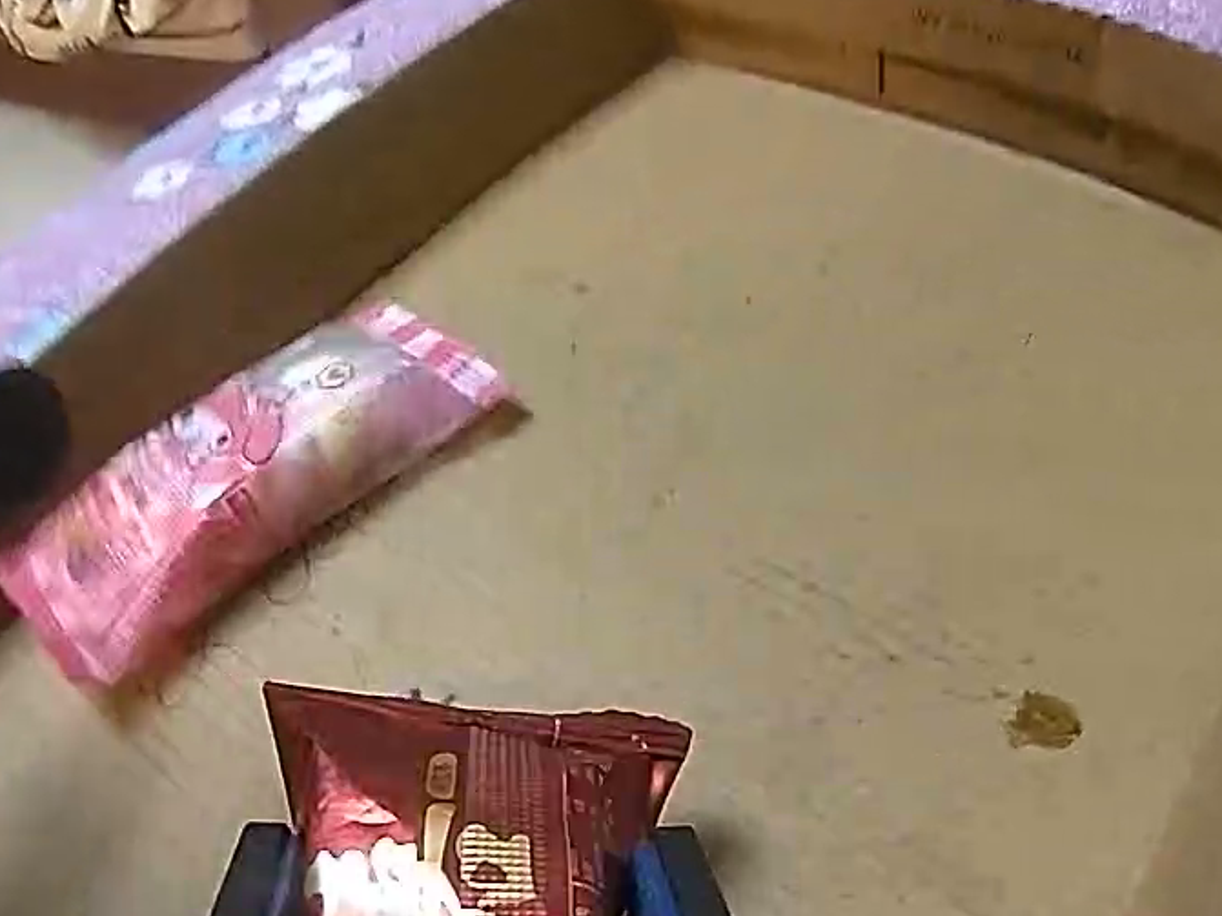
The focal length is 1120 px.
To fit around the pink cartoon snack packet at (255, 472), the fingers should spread 33 mm.
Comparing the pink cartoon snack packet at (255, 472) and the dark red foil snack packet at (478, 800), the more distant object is the pink cartoon snack packet.
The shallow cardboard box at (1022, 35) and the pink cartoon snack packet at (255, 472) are 192 mm apart.
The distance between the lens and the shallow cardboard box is 208 mm.
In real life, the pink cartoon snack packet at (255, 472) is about 95 mm long.
